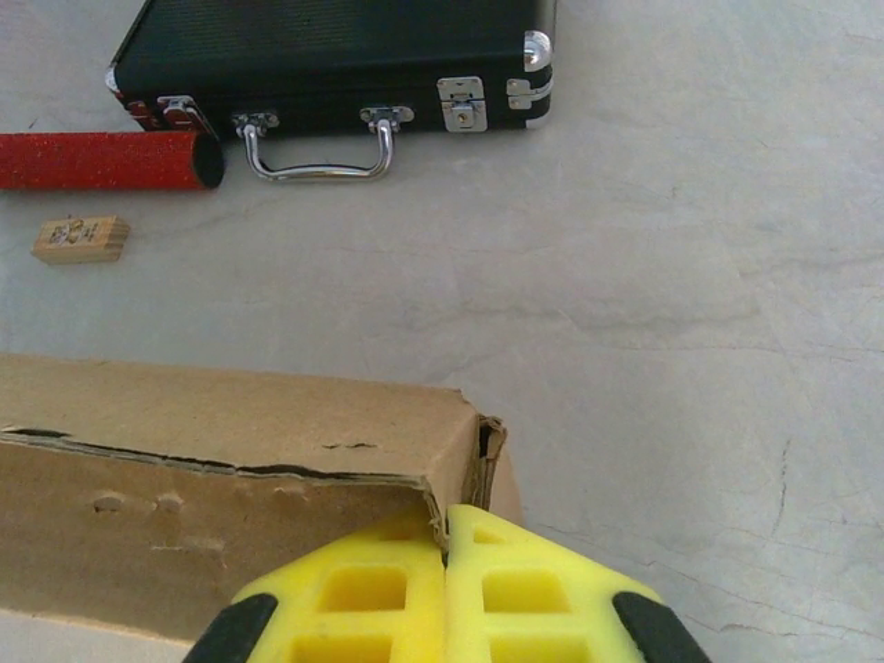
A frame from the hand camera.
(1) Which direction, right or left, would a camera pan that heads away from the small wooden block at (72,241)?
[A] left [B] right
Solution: B
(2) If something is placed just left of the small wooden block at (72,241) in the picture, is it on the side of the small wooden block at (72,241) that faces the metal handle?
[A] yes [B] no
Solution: B
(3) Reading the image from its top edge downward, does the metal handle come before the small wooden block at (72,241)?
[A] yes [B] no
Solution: A
